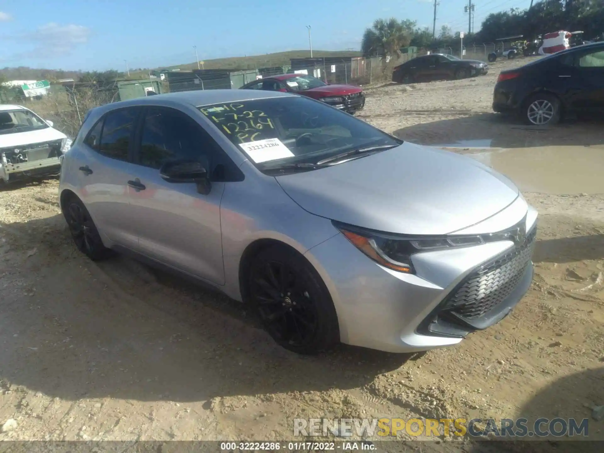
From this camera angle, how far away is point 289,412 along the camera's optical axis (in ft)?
9.08

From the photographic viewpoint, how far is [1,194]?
8844 mm

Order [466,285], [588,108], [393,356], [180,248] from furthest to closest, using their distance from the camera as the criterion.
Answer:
[588,108]
[180,248]
[393,356]
[466,285]

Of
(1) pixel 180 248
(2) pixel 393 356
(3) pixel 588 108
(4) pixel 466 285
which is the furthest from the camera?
(3) pixel 588 108

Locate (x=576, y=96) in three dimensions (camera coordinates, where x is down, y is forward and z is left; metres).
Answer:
(-2.53, 9.32, -5.32)

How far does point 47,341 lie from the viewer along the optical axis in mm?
3754

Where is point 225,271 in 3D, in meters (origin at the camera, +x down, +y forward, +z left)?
(0.32, 3.42, 0.54)

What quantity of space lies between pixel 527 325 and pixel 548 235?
176cm

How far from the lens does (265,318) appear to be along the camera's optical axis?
3293 millimetres

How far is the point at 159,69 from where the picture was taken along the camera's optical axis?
7225 centimetres

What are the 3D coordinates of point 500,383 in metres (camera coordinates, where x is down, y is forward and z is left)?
(0.92, 2.84, -1.17)

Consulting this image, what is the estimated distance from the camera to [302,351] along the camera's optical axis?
314cm

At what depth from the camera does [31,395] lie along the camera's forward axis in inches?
123

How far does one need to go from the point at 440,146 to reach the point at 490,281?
23.4 feet

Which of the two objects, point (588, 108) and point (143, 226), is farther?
point (588, 108)

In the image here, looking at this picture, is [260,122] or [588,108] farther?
[588,108]

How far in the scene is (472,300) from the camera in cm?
275

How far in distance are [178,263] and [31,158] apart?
7185 millimetres

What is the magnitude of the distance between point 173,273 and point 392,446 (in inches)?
89.5

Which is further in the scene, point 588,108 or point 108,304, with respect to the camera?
point 588,108

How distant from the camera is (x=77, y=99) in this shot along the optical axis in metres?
13.3

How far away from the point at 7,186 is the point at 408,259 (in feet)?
31.9

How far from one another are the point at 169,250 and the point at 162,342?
73 cm
